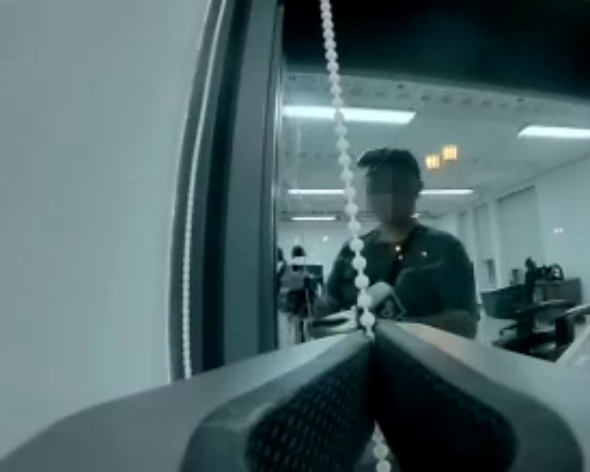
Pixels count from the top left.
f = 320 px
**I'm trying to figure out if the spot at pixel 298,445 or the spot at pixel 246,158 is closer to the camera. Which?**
spot at pixel 298,445

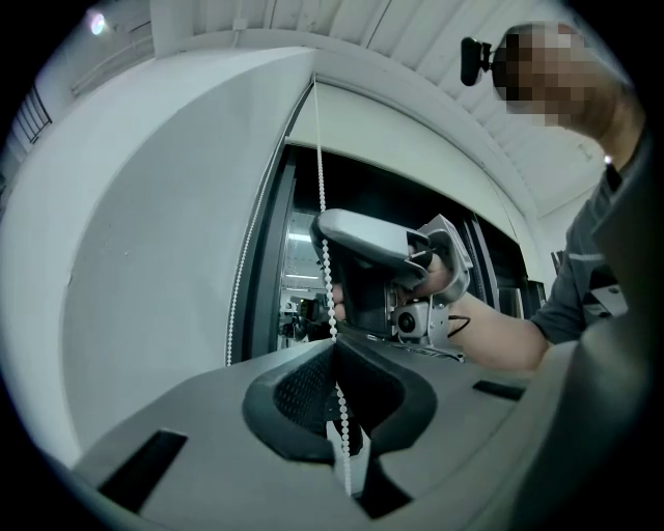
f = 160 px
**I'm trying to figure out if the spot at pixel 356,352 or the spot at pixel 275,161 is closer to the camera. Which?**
spot at pixel 356,352

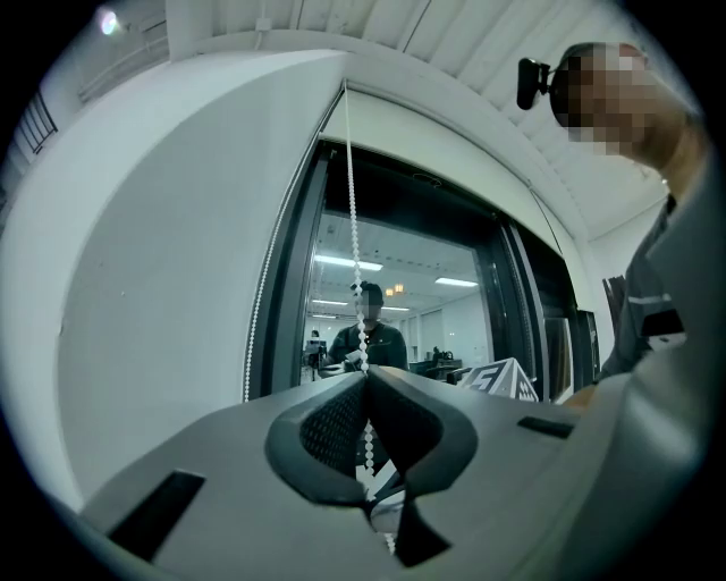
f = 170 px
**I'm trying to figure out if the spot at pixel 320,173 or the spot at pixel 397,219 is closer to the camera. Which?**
spot at pixel 320,173

